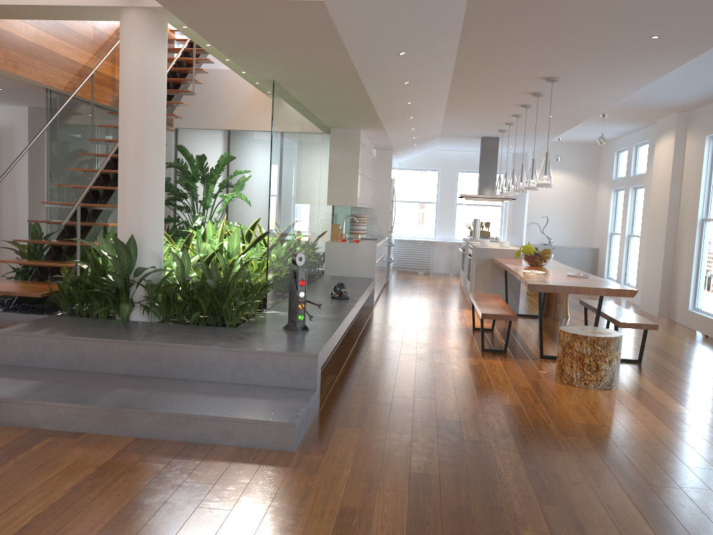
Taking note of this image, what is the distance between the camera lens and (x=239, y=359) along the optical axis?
3.78 m

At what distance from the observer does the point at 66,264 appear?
5.07m

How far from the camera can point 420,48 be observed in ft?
14.6

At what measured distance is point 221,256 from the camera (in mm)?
5060

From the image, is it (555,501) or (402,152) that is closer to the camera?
(555,501)

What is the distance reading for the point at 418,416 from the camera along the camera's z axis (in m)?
3.80

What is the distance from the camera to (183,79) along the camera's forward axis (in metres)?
7.25

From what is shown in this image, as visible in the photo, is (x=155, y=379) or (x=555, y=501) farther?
(x=155, y=379)

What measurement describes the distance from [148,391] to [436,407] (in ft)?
5.85

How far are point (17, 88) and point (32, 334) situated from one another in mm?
3820

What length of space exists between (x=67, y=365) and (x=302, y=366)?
4.95 ft

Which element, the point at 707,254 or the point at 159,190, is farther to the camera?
the point at 707,254

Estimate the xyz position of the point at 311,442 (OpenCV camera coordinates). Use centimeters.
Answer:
(-24, 94, 330)

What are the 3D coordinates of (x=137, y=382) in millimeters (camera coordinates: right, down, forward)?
(-1317, 693, 3713)

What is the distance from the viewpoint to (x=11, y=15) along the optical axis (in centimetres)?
465

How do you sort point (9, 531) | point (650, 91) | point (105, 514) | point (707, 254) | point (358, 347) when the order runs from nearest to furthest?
1. point (9, 531)
2. point (105, 514)
3. point (358, 347)
4. point (650, 91)
5. point (707, 254)

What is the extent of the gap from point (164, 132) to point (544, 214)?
30.0 feet

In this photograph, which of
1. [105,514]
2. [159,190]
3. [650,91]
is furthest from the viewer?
[650,91]

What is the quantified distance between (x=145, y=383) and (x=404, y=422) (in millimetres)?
1566

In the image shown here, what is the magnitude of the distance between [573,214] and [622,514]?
10.1 m

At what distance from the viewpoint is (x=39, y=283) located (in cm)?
501

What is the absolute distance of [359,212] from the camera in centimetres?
1046

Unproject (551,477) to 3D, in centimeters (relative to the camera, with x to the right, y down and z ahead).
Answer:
(95, 102, 301)
